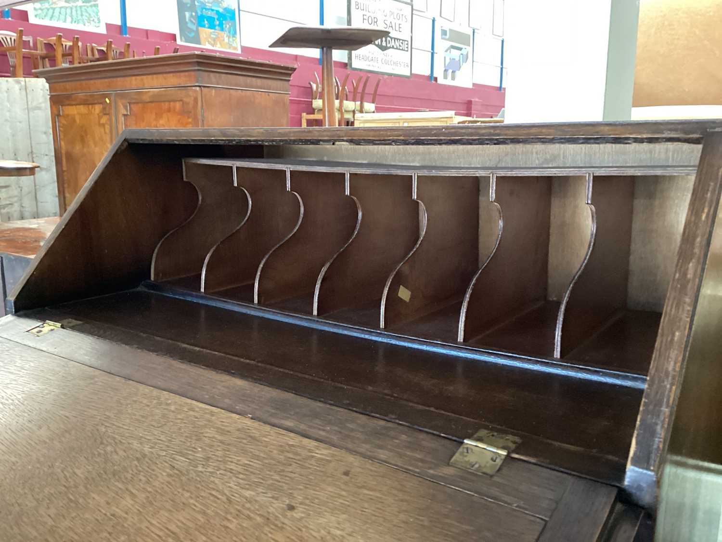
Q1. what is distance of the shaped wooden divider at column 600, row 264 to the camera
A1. About 1048 mm.

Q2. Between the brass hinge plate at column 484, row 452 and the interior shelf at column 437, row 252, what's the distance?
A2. About 391 mm.

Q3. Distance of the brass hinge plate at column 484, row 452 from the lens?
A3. About 799 mm.

